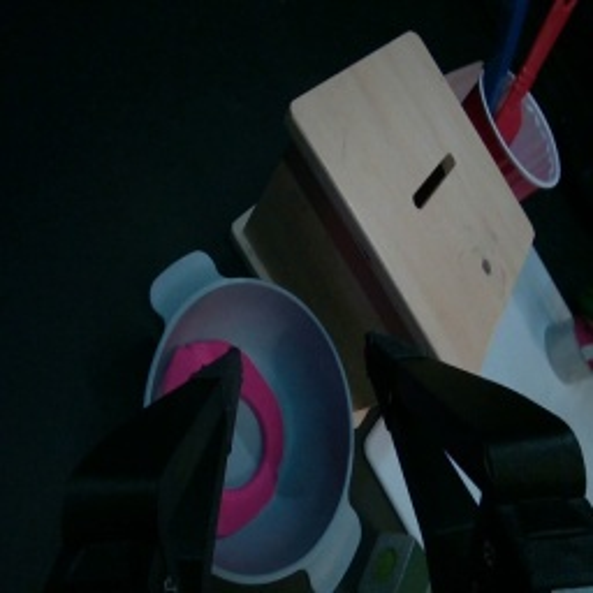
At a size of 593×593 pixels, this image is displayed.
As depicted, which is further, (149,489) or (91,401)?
(91,401)

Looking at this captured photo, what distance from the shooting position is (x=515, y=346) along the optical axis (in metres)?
0.379

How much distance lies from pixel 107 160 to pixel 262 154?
0.373ft

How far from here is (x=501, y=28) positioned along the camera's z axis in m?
0.270

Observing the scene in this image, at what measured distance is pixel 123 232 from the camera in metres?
0.224

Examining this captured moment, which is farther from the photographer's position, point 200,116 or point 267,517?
point 200,116

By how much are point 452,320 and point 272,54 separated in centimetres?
24.6

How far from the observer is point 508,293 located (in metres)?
0.219

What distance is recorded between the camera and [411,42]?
0.803ft

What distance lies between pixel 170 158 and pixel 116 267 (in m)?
0.072

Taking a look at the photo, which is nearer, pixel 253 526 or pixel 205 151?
pixel 253 526

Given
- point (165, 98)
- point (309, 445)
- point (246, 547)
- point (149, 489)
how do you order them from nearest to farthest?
point (149, 489) → point (246, 547) → point (309, 445) → point (165, 98)

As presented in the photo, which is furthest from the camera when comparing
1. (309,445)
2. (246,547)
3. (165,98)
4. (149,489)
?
(165,98)

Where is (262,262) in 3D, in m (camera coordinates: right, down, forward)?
(-0.023, -0.018, 0.251)

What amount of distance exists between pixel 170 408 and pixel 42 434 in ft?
0.425

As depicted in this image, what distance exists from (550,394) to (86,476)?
44.6 cm

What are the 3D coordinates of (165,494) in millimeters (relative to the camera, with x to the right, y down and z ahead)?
(-26, 30, 72)

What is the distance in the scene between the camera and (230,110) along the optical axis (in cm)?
28.8

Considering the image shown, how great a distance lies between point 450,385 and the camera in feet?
0.312

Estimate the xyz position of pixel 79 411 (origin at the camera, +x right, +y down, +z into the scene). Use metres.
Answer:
(-0.114, 0.045, 0.189)

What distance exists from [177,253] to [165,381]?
0.077m

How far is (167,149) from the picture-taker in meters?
0.253

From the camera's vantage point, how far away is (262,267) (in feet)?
0.827
